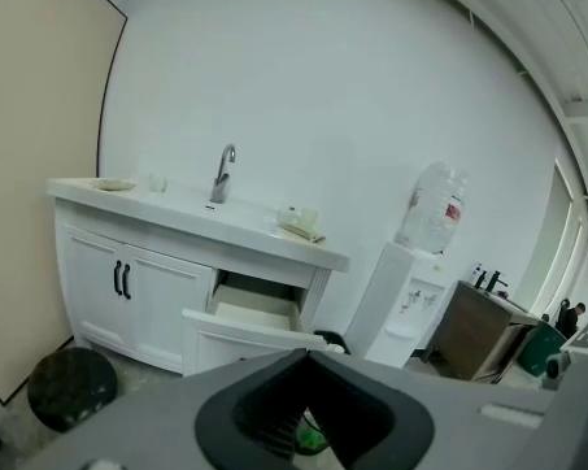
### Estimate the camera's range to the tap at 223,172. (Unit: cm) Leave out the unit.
85.2

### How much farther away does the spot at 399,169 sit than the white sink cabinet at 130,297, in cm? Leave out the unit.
44.2

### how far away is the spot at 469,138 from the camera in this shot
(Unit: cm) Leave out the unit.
94.8

